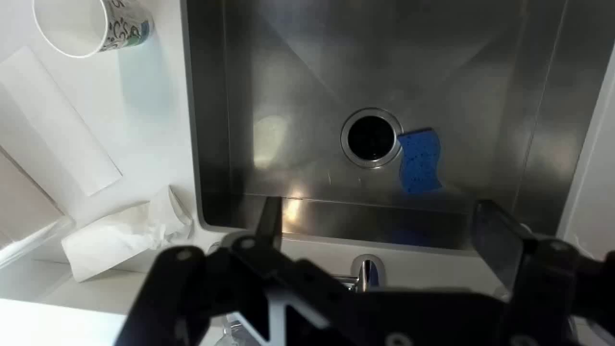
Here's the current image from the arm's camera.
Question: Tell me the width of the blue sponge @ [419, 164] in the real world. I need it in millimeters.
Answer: 70 millimeters.

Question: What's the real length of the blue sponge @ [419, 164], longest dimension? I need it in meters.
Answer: 0.129 meters.

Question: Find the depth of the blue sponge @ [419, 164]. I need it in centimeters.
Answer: 66.8 centimeters.

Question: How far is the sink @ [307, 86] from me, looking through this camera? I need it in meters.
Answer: 0.651 meters.

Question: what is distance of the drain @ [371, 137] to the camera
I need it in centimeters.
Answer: 66.9 centimeters.

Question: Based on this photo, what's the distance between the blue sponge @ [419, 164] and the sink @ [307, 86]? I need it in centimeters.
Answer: 25.6 centimeters.

